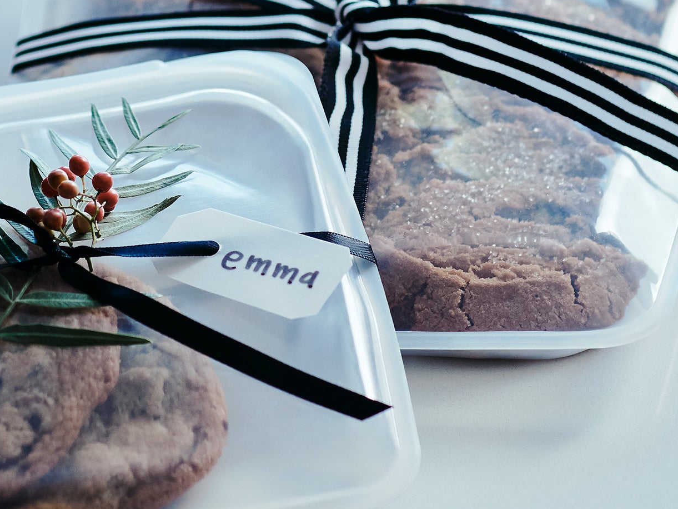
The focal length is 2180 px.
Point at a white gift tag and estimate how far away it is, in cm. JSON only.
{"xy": [257, 263], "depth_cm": 54.0}
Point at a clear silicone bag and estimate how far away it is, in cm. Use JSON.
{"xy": [29, 403], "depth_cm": 51.2}
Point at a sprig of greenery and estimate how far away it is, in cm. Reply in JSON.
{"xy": [79, 219], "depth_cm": 54.1}
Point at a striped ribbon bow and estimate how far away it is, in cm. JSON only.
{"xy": [436, 45], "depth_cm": 59.7}
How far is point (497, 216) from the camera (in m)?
0.567
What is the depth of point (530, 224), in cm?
56.5
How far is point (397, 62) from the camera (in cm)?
60.7
